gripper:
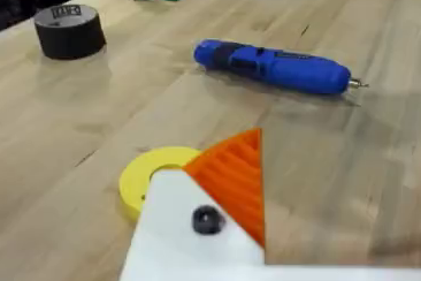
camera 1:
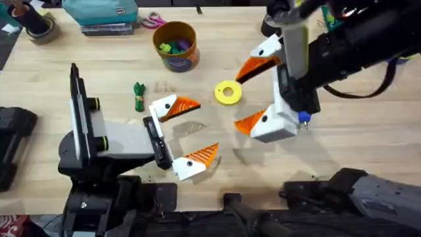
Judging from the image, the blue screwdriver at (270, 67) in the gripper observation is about 22.5 cm long.
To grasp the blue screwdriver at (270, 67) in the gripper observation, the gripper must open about 4.5 cm.
